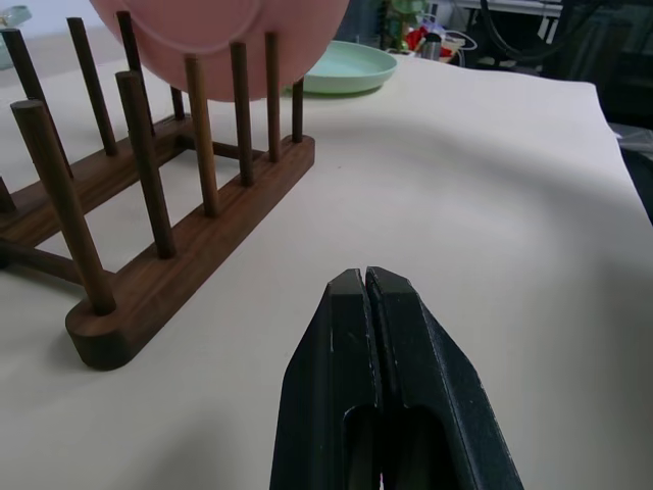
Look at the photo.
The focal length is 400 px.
[INFO] range pixel (106, 473) to pixel (479, 244) (cm): 20.9
[INFO] range to pixel (64, 216) (cm): 13.0
[INFO] depth reading for pixel (78, 322) (cm): 15.1
